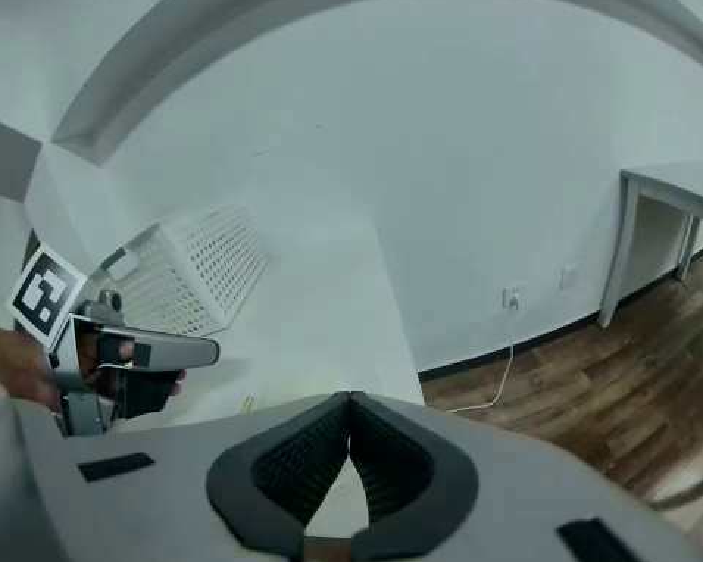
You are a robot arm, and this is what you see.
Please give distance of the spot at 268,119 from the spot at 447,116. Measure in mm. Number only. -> 436
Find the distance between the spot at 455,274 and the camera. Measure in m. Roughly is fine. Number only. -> 0.66
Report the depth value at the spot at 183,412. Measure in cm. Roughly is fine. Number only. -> 22
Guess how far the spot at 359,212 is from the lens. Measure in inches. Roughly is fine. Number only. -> 23
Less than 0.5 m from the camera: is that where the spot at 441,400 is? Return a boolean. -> false
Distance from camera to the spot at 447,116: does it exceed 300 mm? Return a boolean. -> true
